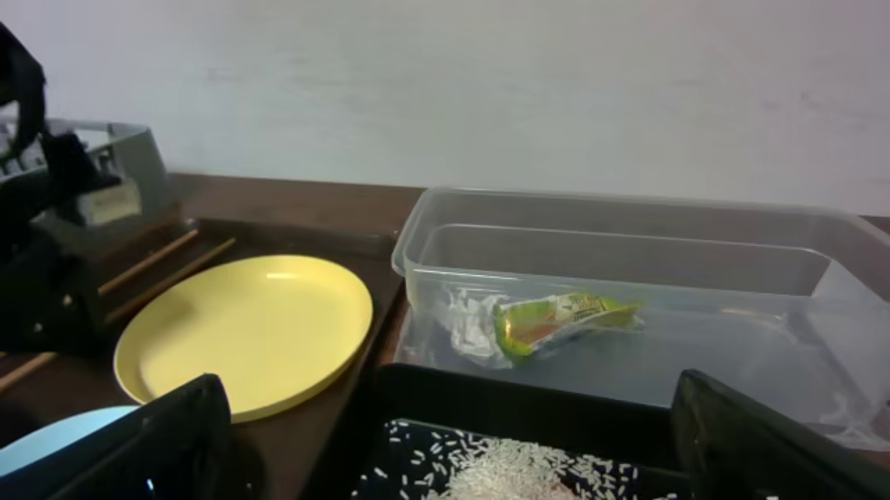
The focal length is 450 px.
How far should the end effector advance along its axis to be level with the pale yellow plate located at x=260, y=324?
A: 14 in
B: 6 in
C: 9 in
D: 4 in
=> C: 9 in
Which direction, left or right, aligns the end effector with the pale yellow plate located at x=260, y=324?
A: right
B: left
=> B: left
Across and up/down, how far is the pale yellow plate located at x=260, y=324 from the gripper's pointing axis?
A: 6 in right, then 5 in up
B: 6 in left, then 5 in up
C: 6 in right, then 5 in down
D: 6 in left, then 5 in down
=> D: 6 in left, then 5 in down
